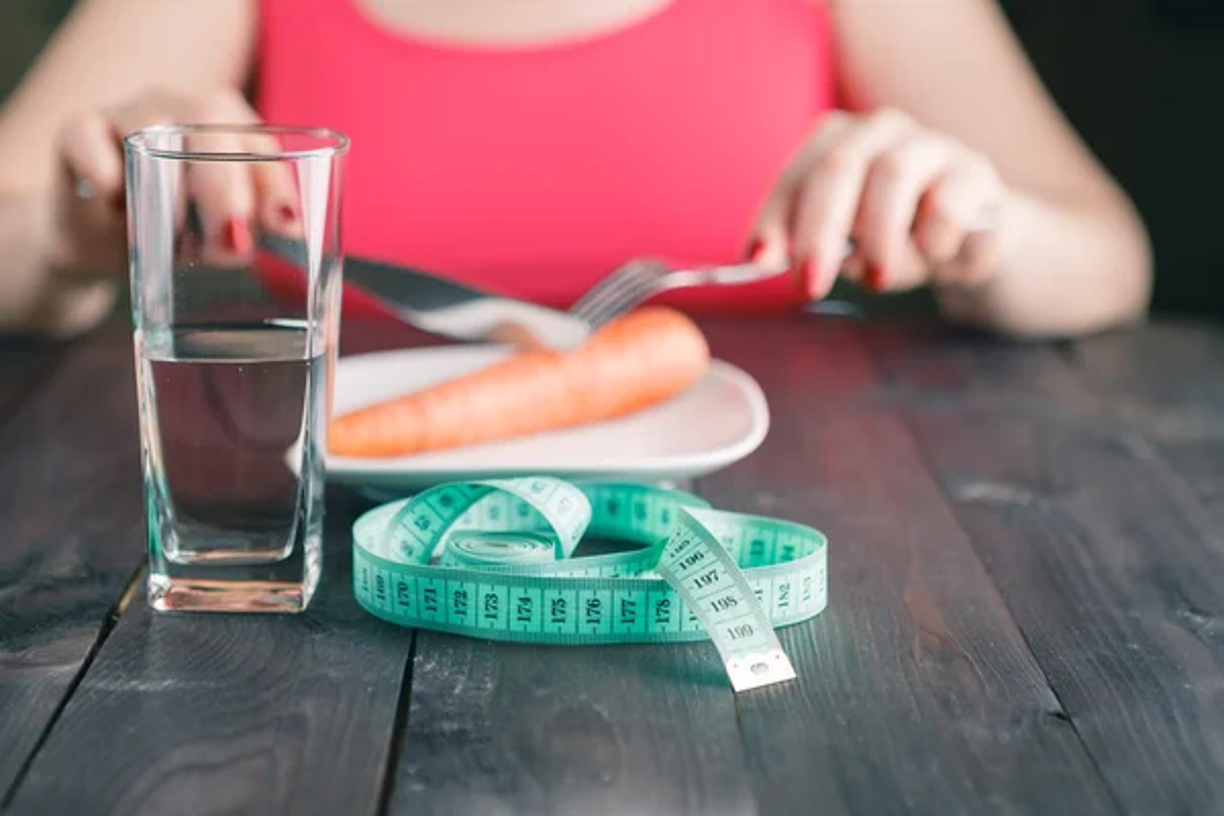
- the fork longest visible dimension: 16.7 cm
- the clear glass of water at <235, 358> longest visible dimension: 14.5 cm
- grip width for the clear glass of water at <235, 358>: 5.9 cm
- the fork depth: 95.6 cm
- the metal knife depth from viewpoint: 92.9 cm
- the green measuring tape at <590, 596> depth: 73.7 cm
- the metal knife - width: 1.9 cm
- the carrot at <537, 388> width (real): 3.0 cm
